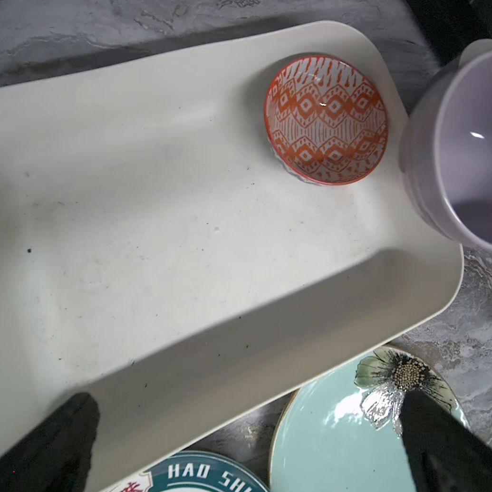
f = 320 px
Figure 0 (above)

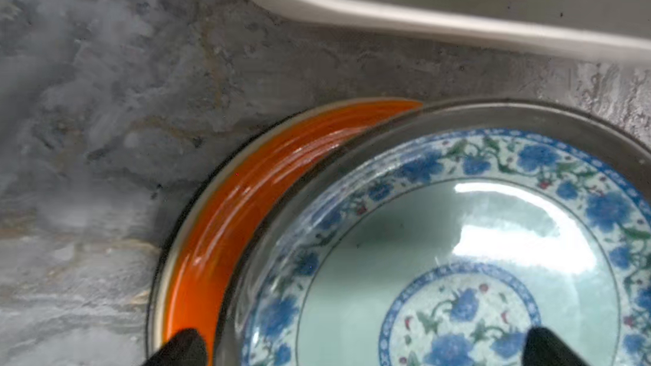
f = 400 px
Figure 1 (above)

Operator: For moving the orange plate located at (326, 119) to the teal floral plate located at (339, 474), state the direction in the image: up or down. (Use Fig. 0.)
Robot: Down.
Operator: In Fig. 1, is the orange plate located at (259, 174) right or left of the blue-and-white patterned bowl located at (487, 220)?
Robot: Left.
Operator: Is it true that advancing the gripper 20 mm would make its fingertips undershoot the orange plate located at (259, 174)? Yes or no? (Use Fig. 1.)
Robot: Yes.
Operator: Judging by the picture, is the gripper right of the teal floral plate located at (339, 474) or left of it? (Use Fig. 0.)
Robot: Left.
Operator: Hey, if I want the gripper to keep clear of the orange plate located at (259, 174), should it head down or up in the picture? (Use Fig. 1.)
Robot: Down.
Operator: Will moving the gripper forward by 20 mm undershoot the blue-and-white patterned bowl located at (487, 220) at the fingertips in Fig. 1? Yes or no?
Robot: Yes.
